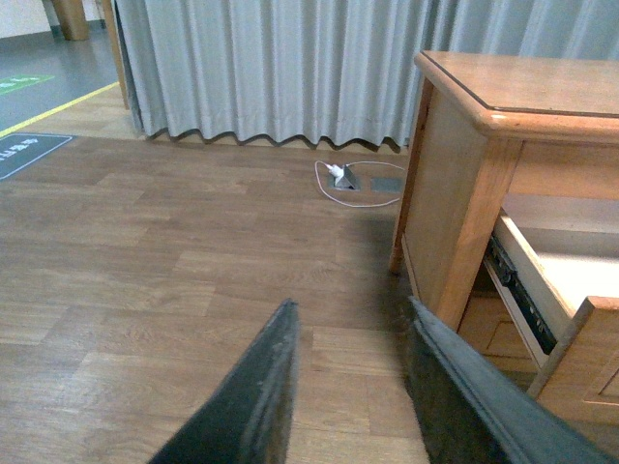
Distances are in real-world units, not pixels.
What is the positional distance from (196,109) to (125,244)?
32.09 inches

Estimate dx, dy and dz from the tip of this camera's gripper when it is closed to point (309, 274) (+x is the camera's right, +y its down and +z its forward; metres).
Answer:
(-0.009, 0.073, 0.896)

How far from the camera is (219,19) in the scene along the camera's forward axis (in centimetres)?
145.7

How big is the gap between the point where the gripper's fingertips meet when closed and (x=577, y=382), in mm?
333

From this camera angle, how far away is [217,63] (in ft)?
5.064

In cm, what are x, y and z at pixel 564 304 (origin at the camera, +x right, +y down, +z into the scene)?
(22.1, 5.7, 33.0)

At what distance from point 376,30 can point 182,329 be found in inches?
50.59

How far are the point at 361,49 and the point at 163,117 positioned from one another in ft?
2.936

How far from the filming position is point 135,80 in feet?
5.227

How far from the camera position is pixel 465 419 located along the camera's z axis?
0.216 ft

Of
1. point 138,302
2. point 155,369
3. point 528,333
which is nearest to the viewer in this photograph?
point 528,333

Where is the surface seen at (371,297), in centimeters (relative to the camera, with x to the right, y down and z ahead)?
(15.2, 14.4, 93.3)

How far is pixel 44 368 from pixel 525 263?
2.721ft

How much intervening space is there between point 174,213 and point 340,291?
0.609m

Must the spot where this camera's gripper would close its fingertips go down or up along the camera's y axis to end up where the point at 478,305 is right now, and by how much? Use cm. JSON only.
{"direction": "down", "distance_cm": 7.3}

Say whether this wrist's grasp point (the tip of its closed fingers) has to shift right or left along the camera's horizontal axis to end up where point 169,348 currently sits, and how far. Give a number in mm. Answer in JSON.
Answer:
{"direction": "left", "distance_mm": 292}

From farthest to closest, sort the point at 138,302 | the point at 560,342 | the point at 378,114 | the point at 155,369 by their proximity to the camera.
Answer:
the point at 378,114
the point at 138,302
the point at 155,369
the point at 560,342

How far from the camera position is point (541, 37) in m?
1.365

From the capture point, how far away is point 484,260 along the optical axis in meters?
0.494

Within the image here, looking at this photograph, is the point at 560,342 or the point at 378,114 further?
the point at 378,114

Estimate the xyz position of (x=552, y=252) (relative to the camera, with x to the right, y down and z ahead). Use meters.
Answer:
(0.339, 0.021, 0.533)

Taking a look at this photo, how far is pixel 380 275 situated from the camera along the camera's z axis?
100.2 centimetres

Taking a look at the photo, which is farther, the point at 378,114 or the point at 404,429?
the point at 378,114

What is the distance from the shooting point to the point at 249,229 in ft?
3.808

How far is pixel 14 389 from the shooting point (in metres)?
0.685

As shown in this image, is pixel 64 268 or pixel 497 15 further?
pixel 497 15

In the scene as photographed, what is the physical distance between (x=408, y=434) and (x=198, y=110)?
4.873 ft
